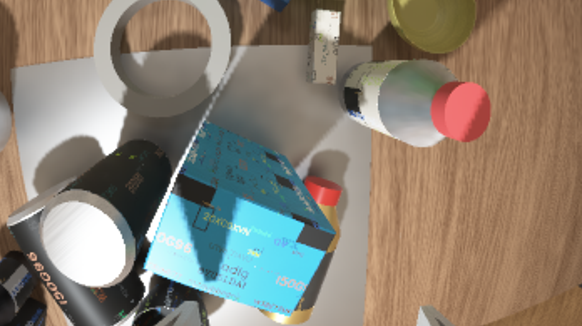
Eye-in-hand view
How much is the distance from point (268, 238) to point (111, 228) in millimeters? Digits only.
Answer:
73
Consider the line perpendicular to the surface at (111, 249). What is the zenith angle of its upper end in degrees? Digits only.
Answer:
0
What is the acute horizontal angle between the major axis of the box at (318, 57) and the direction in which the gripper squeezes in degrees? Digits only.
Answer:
87
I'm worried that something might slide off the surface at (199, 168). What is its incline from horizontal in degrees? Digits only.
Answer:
90
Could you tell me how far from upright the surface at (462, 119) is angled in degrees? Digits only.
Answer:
90
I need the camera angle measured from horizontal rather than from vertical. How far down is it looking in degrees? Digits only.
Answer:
73
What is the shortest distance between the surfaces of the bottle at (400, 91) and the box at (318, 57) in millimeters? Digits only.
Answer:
10
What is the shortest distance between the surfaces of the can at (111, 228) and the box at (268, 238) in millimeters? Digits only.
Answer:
7
